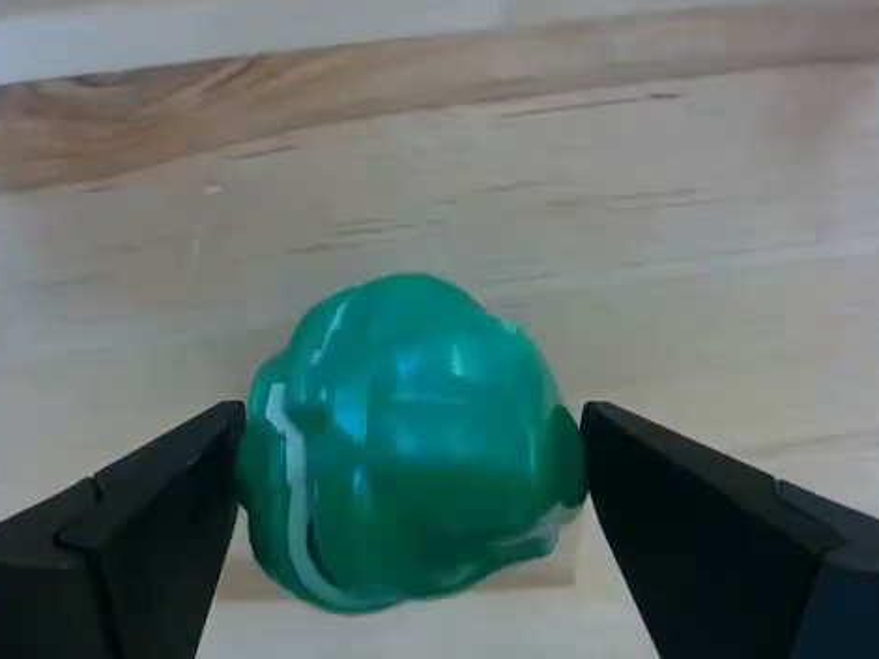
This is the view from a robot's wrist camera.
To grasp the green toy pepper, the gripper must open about 5 cm.
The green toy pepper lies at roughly 8 cm from the camera.
